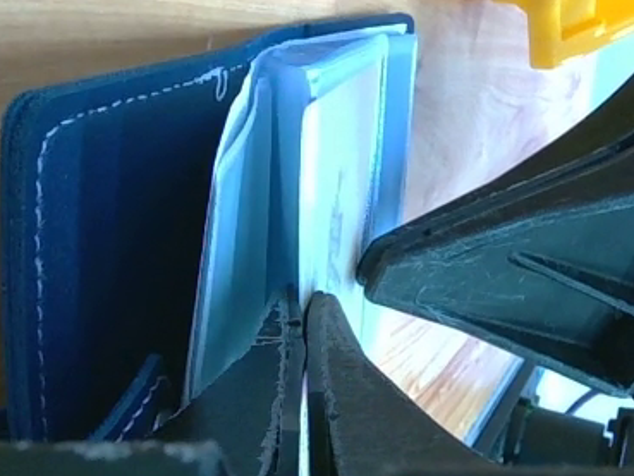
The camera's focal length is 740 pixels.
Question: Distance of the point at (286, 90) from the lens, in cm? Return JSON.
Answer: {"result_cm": 12.7}

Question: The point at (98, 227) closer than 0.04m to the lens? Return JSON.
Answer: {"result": false}

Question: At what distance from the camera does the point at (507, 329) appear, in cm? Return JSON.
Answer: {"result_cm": 19.6}

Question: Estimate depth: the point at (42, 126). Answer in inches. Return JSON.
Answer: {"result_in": 3.8}

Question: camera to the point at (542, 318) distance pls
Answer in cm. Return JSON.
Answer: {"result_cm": 19.8}

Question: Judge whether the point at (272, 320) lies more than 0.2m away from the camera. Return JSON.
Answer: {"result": false}

